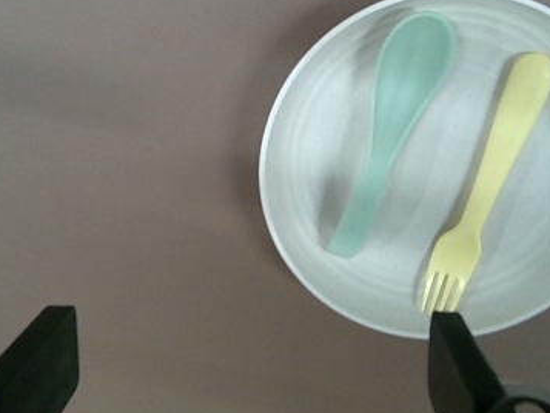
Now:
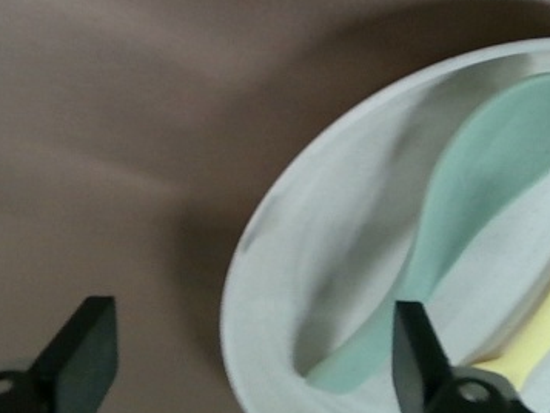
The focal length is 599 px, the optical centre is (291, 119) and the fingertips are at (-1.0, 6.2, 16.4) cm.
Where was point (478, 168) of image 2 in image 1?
[399, 83]
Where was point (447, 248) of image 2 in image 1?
[395, 139]
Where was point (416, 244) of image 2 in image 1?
[375, 140]
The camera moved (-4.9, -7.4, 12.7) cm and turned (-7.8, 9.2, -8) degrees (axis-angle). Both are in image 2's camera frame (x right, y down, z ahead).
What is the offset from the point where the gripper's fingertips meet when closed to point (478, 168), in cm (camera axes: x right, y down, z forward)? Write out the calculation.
Same point in image 1: (399, 83)
Lens distortion: small
Corrected for the turn = (399, 83) rotated by (7.8, -9.2, 8) degrees = (312, 10)
Shift in x = 312 - 478 = -166 px
Pixels from centre = 312 - 291 = 21 px
Depth = (focal length * move right - pixels from centre * move ahead) / shift = (599 * (-4.9) - 21 * 12.7) / (-166) = (-2935.1 - 266.7) / (-166) = -3201.8 / (-166) = 19.3 cm
Right of the camera = (x - centre x) * depth / focal length = (478 - 291) * 19.3 / 599 = 6.0 cm
Down from the camera = (y - centre y) * depth / focal length = (168 - 119) * 19.3 / 599 = 1.6 cm
From the fingertips = (right, down, depth) - fingertips = (6.0, 1.6, 19.3) - (-1.0, 6.2, 16.4) = (7.0, -4.6, 2.9) cm
Would closing now pinch that exact spot? no
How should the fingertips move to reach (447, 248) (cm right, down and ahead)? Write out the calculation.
Same point in image 1: (395, 139)
Lens distortion: small
Corrected for the turn = (395, 139) rotated by (7.8, -9.2, 8) degrees = (300, 65)
Shift in y = 65 - 248 = -183 px
Pixels from centre = 65 - 119 = -54 px
Depth = (focal length * move down - pixels from centre * move ahead) / shift = (599 * (-7.4) - (-54) * 12.7) / (-183) = (-4432.6 - (-685.8)) / (-183) = -3746.8 / (-183) = 20.5 cm
Right of the camera = (x - centre x) * depth / focal length = (447 - 291) * 20.5 / 599 = 5.3 cm
Down from the camera = (y - centre y) * depth / focal length = (248 - 119) * 20.5 / 599 = 4.4 cm
From the fingertips = (right, down, depth) - fingertips = (5.3, 4.4, 20.5) - (-1.0, 6.2, 16.4) = (6.3, -1.8, 4.1) cm
Would closing now pinch that exact spot? no
